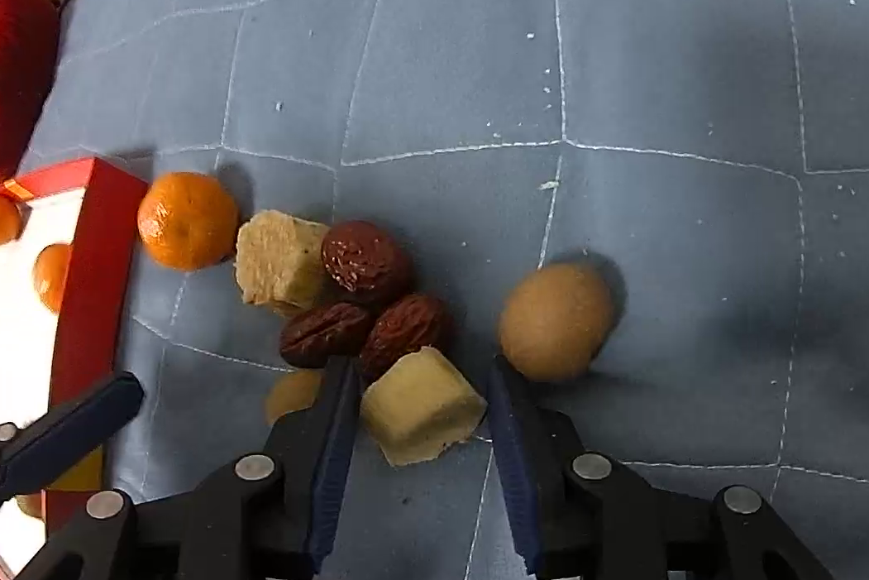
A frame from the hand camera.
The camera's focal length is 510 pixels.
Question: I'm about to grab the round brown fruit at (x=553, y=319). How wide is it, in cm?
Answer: I'd estimate 2.4 cm.

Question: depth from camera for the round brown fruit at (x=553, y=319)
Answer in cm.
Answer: Roughly 9.8 cm from the viewpoint.

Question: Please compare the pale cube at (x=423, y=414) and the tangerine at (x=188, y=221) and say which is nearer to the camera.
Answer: Closer: the pale cube

